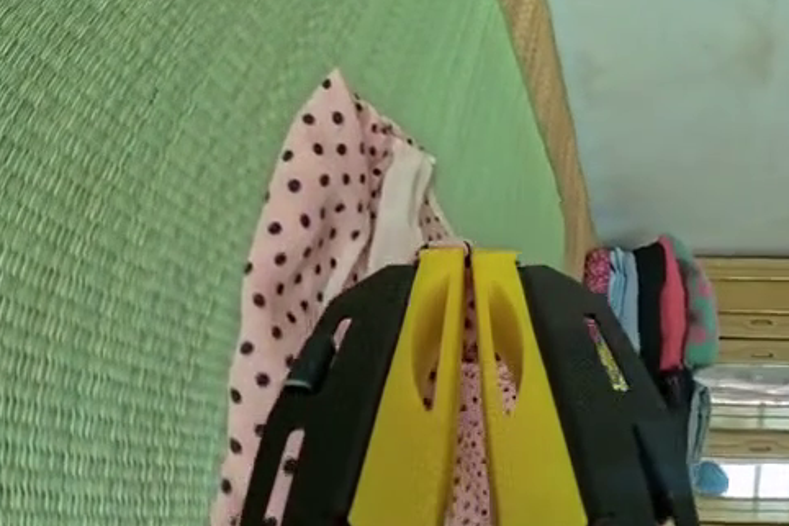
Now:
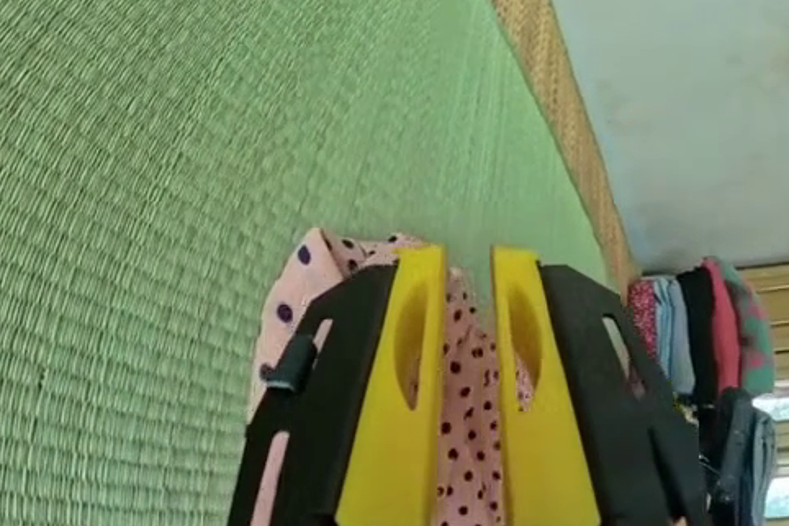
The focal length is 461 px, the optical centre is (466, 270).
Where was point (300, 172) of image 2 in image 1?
[327, 40]
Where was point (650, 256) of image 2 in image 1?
[611, 230]
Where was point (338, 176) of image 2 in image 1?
[351, 52]
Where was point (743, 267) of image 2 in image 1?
[700, 255]
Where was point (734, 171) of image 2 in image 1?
[696, 156]
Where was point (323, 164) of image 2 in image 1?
[343, 40]
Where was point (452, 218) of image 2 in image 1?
[430, 117]
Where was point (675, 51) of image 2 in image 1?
[650, 33]
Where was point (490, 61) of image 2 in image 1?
[477, 7]
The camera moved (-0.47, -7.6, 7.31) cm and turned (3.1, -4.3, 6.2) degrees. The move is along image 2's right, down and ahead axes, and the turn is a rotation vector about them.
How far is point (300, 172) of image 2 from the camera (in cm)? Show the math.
Same point in image 1: (327, 40)
Lens distortion: too large to triangulate
Estimated depth ≈ 20.4 cm
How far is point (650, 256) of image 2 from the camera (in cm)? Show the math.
Same point in image 1: (611, 230)
Lens distortion: too large to triangulate
Estimated depth ≈ 172.5 cm
